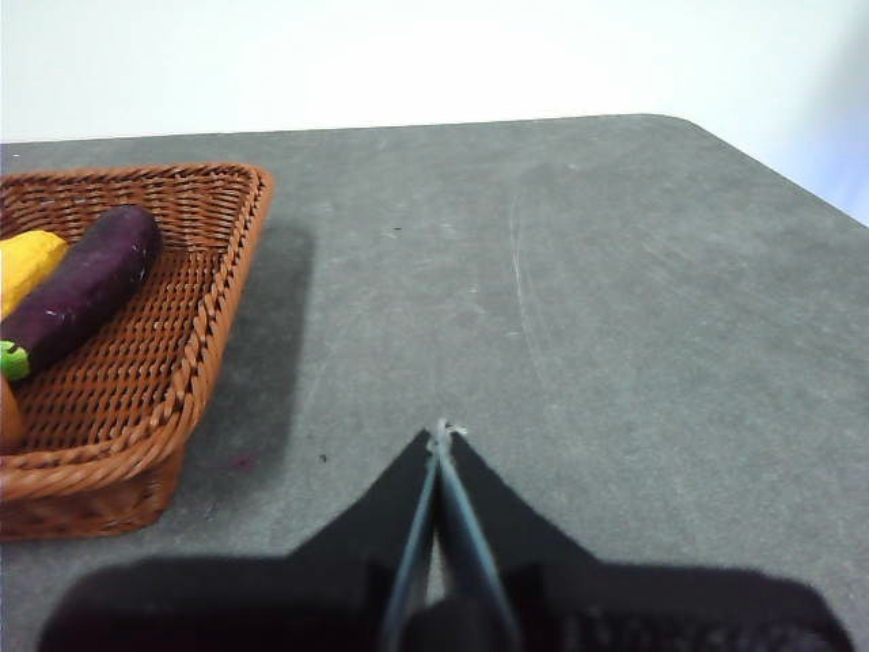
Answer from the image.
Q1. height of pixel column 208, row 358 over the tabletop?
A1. 0.061 m

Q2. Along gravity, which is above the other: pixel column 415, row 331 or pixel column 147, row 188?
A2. pixel column 147, row 188

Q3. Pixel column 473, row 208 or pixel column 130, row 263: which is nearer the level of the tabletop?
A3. pixel column 473, row 208

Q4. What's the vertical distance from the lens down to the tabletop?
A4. 0.215 m

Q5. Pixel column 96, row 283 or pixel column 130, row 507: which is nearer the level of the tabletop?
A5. pixel column 130, row 507

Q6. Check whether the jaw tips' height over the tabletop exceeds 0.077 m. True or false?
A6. true

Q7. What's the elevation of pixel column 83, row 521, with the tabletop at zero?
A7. 0.016 m

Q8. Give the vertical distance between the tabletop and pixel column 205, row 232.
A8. 0.025 m

